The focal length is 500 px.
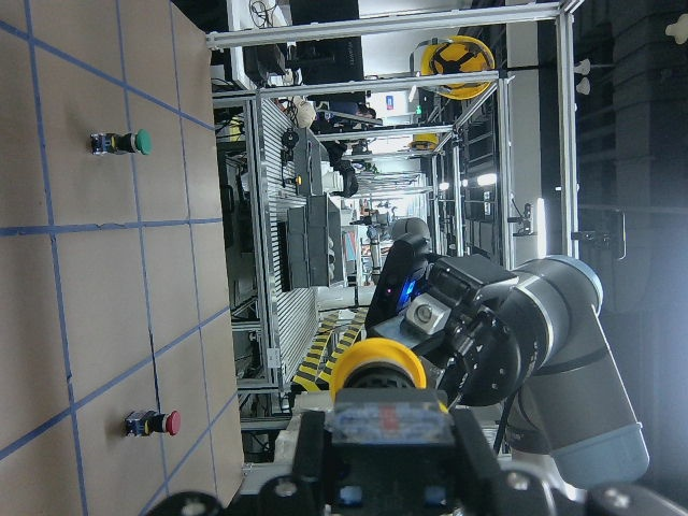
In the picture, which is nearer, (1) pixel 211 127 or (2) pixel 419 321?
(2) pixel 419 321

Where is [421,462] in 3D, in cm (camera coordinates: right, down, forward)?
(2.0, 5.7, 13.8)

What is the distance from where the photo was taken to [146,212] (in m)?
0.905

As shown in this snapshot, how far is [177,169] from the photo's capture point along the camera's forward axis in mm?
1058

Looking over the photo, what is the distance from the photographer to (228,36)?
1236 millimetres

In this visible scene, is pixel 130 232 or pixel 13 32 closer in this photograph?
pixel 13 32

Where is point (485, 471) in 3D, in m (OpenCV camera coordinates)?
(0.033, 0.051, 0.119)

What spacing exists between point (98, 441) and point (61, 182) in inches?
14.57

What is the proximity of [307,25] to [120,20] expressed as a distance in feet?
1.587

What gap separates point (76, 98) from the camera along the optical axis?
0.706 meters

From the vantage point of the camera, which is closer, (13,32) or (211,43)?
(13,32)

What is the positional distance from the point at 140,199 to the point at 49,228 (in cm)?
25.2

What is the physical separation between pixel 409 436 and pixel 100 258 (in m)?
0.726

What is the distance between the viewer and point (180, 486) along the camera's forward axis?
3.214 ft

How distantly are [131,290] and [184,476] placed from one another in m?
0.424

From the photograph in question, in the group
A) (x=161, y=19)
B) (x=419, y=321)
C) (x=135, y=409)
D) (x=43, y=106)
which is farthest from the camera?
(x=161, y=19)

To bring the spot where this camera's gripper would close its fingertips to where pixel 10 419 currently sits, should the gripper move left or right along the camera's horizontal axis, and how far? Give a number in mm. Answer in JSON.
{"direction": "left", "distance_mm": 389}

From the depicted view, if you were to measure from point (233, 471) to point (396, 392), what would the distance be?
4.269 feet

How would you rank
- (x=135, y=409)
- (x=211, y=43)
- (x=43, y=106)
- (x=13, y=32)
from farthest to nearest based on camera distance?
(x=211, y=43), (x=135, y=409), (x=43, y=106), (x=13, y=32)

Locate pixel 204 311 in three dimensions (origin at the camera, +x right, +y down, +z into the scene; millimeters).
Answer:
(-337, 127, 1165)

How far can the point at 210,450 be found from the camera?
1.149 m

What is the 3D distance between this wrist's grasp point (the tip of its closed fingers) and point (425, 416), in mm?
19

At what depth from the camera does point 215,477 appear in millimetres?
1181

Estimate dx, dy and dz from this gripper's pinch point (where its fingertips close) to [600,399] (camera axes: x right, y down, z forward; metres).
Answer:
(0.190, 0.056, 0.239)

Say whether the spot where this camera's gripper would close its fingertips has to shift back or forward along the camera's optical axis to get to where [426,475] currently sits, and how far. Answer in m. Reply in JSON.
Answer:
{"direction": "back", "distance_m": 0.022}

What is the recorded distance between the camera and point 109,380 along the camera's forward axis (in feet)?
2.468

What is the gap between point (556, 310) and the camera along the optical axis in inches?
14.29
